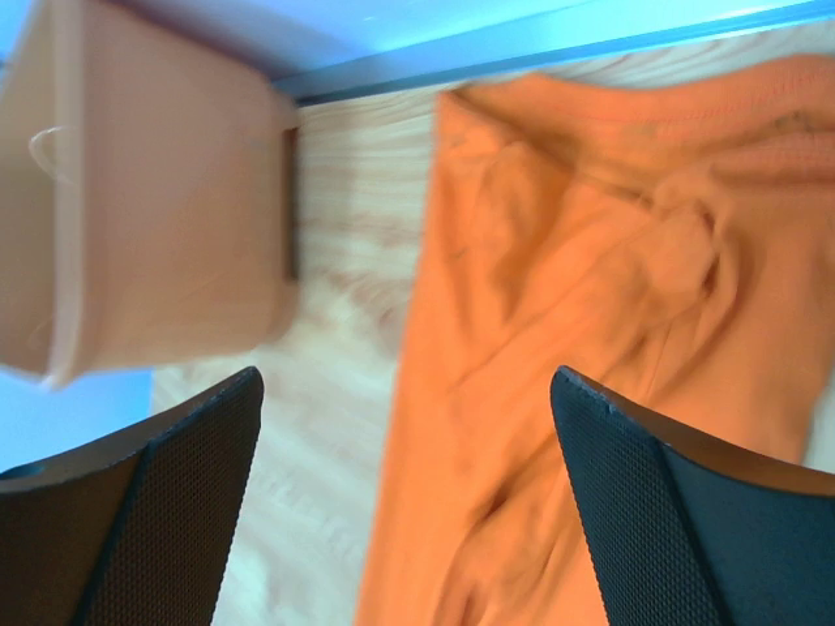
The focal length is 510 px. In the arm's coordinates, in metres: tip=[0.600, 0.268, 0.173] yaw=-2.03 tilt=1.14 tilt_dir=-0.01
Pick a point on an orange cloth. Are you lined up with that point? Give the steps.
Orange cloth: at (633, 238)
Where the gripper would land, going straight down: (598, 371)
Offset right in the image: about 0.023 m
Offset up in the image: about 0.060 m
Image right, in the arm's axes = (cos(yaw), sin(yaw)) = (cos(-2.03), sin(-2.03)) = (-0.443, -0.896)
Image up, in the arm's axes = (-sin(yaw), cos(yaw)) = (0.896, -0.443)
Move = offset right * image right + offset up * image up = 0.023 * (-0.443, -0.896) + 0.060 * (0.896, -0.443) = (0.044, -0.047) m
Goal = tip + move = (0.600, 0.268) + (0.044, -0.047) = (0.644, 0.221) m
Length of the move = sqrt(0.044^2 + (-0.047)^2) = 0.064 m
Lined up (within 0.02 m)? 0.064 >= 0.02, so no
